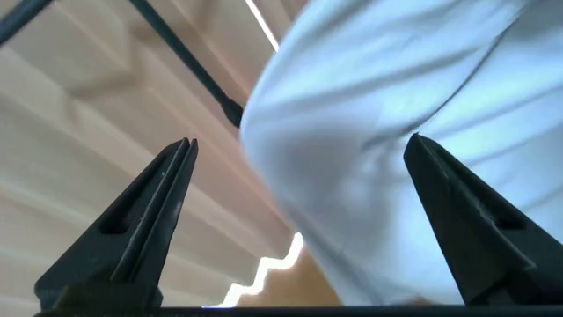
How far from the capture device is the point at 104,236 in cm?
9.9

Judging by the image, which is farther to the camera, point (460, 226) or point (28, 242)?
point (28, 242)

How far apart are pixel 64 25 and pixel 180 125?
288 millimetres

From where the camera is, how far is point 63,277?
0.091 m

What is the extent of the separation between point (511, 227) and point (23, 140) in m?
0.751

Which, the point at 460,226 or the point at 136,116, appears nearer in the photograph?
the point at 460,226

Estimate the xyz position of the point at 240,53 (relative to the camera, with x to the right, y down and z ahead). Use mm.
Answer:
(-82, -235, 631)

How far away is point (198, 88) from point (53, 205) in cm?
43.3

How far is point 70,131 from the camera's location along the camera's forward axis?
0.593 m

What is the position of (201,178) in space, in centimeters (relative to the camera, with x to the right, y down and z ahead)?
(-21.0, 5.0, 79.4)

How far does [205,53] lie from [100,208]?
0.467 metres

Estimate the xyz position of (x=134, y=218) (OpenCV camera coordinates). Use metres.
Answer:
(-0.054, 0.022, 0.107)

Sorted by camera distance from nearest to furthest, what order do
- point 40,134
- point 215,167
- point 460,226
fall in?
1. point 460,226
2. point 40,134
3. point 215,167

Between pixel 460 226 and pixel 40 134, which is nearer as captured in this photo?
pixel 460 226

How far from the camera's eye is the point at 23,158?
1.899 feet

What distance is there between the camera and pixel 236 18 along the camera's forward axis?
1.872 feet

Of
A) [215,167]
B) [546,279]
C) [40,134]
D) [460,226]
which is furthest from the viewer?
[215,167]

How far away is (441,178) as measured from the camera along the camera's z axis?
0.123 metres

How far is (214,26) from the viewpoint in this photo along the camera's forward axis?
0.583 meters

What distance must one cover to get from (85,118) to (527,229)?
2.156 feet

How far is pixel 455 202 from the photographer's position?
11.4 centimetres

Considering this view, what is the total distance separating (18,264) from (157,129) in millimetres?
488

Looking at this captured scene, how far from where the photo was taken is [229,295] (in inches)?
47.60
